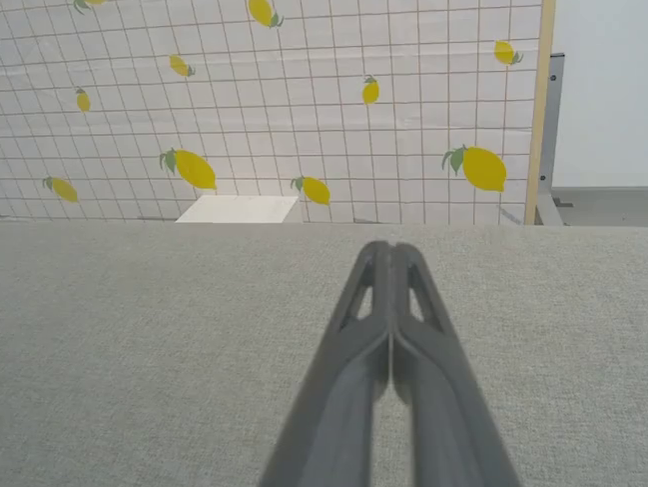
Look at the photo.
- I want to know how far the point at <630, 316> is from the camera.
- Looks like 29.7 centimetres.
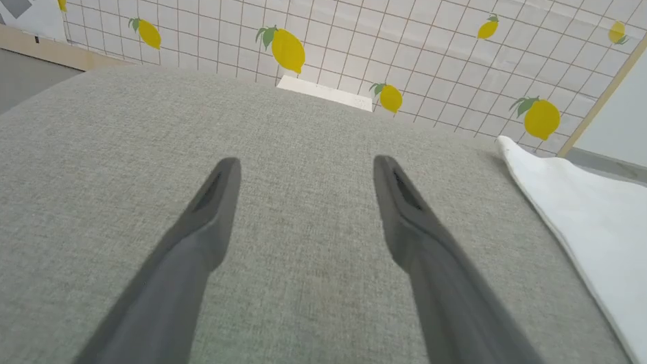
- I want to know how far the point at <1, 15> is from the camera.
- Looks like 75.1 centimetres.
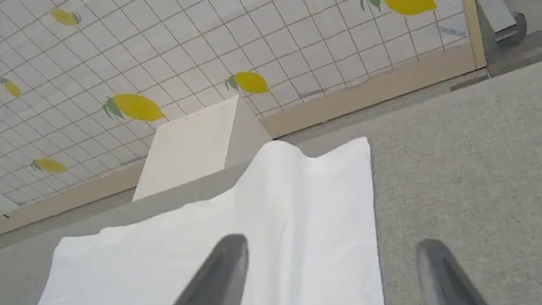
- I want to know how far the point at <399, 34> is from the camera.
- Looks like 77.8 centimetres.
